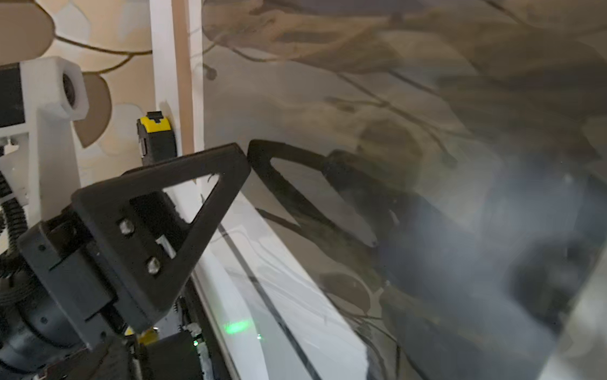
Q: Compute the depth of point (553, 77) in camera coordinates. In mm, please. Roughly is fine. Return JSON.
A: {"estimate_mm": 90}
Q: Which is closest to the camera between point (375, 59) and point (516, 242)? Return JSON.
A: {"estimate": "point (516, 242)"}
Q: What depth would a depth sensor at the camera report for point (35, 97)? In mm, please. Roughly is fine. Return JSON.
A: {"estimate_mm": 162}
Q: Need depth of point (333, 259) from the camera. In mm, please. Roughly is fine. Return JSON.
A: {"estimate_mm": 176}
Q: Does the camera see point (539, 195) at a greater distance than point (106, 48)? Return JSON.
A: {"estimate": false}
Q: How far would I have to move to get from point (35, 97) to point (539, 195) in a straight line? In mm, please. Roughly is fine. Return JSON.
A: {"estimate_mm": 207}
